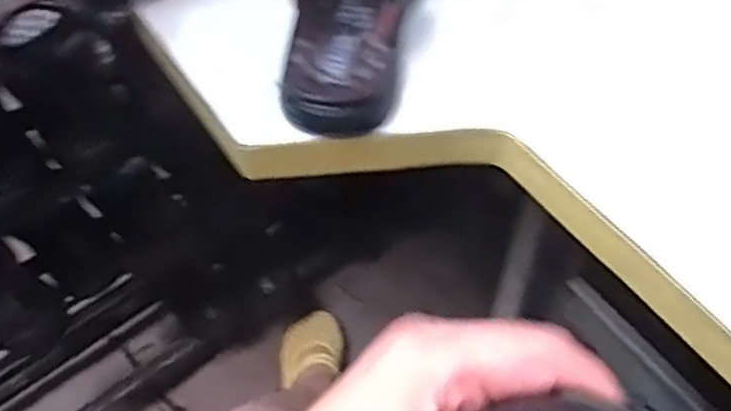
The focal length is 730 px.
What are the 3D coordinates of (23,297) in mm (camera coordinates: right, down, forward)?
(-426, 114, 892)

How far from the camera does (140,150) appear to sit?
0.939m

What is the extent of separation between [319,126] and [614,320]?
64.3cm

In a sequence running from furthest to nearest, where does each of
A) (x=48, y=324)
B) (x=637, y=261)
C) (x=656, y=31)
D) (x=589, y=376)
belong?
(x=48, y=324) → (x=656, y=31) → (x=637, y=261) → (x=589, y=376)

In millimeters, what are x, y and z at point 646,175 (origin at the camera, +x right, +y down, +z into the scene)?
(200, -22, 527)

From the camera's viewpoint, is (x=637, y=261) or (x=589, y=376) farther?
(x=637, y=261)

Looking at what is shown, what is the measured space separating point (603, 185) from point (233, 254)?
29.81 inches

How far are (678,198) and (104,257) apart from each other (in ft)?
2.248

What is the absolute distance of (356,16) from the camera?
53.9 cm

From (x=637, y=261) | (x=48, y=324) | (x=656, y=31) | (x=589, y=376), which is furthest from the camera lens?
(x=48, y=324)

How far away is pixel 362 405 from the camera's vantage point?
0.229m

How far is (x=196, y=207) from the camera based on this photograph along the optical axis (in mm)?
948

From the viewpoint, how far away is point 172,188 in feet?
3.091

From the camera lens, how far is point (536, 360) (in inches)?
8.79

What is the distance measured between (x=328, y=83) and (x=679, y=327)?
275 millimetres

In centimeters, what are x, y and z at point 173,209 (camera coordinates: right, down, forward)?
(-25.0, 0.5, 93.5)

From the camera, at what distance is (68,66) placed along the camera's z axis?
752 millimetres

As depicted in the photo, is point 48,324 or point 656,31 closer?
point 656,31

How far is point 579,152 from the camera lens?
1.775ft

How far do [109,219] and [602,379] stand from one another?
825 mm

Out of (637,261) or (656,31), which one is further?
(656,31)

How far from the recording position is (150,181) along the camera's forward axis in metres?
0.942

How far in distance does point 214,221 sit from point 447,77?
536mm
